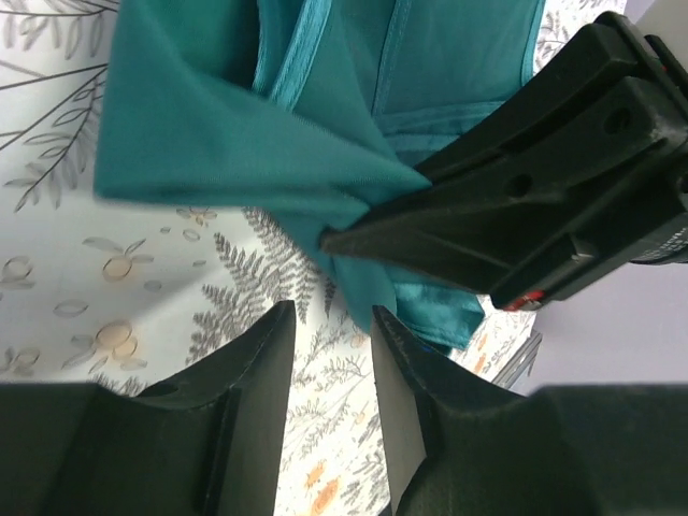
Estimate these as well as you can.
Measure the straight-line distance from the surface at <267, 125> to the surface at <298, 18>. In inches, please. 1.4 inches or so.
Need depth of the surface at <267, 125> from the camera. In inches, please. 4.5 inches.
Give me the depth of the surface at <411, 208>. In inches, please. Its depth is about 6.3 inches.
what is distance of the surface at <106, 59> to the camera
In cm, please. About 11.2 centimetres from the camera.
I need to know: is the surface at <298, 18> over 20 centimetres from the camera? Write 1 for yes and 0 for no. 0
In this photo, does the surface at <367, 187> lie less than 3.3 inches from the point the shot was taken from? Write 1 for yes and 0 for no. 0
